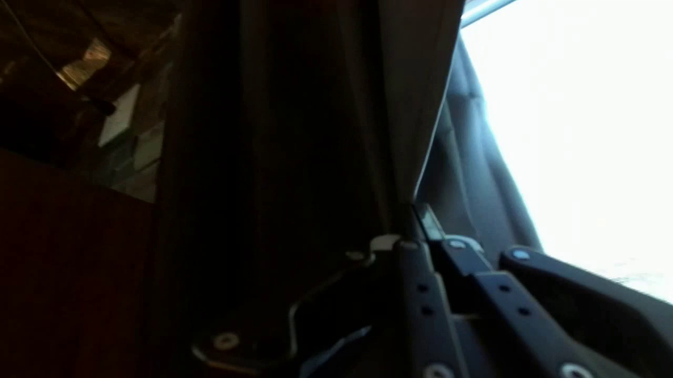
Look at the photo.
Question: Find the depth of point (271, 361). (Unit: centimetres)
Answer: 8.7 cm

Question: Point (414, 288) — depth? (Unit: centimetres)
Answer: 9.7 cm

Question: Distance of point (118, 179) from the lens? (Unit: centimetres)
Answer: 70.6 cm

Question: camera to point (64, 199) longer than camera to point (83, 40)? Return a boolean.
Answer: False

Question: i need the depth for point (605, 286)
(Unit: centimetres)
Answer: 10.5 cm

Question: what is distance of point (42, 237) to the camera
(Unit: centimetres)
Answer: 40.4 cm

